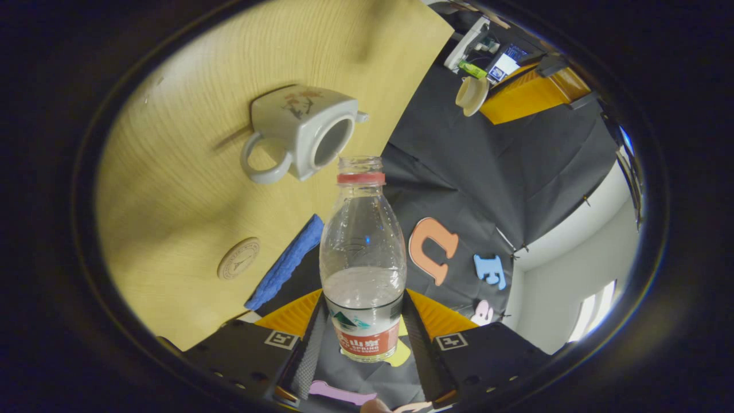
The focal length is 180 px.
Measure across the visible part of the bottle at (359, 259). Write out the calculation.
Physical size ≈ 5.5 cm
Edges: (319, 259), (405, 259)
Size in the image = 405 - 319 = 86 px
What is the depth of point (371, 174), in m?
0.105
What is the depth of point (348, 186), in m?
0.107
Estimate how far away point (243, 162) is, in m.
0.112
